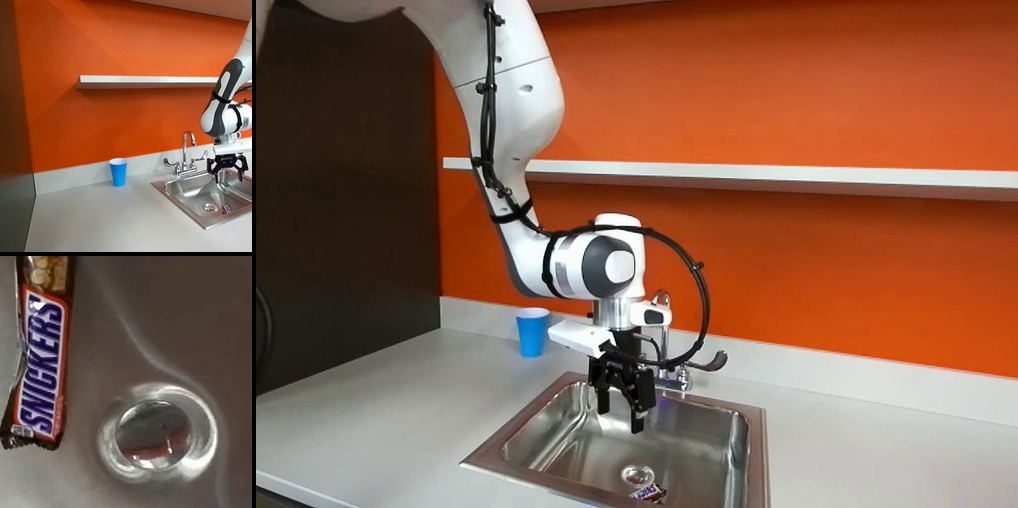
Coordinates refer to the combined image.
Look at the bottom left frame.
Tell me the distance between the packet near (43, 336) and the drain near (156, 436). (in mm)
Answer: 94
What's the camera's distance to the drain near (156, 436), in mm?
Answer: 368
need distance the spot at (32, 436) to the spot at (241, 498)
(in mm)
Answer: 129
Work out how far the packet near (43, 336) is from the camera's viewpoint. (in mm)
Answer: 319
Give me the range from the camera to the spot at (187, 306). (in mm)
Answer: 343
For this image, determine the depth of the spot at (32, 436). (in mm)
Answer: 342
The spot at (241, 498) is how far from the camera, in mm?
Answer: 385
